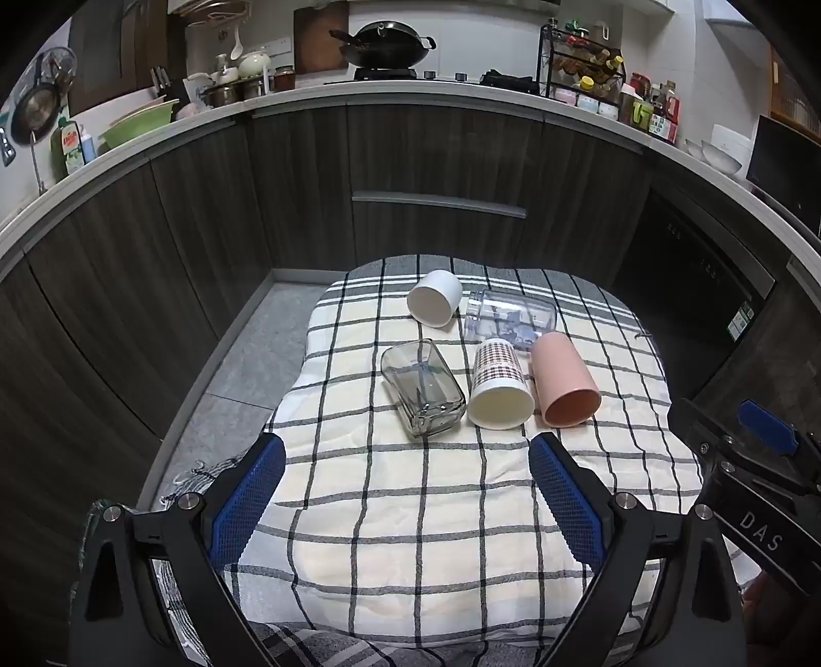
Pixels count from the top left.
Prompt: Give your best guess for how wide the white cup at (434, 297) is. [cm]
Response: 6.2 cm.

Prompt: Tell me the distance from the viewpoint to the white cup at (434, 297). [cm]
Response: 42.1 cm.

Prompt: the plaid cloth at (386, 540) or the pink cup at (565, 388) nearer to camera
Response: The plaid cloth.

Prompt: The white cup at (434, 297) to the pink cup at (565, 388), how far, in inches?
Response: 8.2 in.

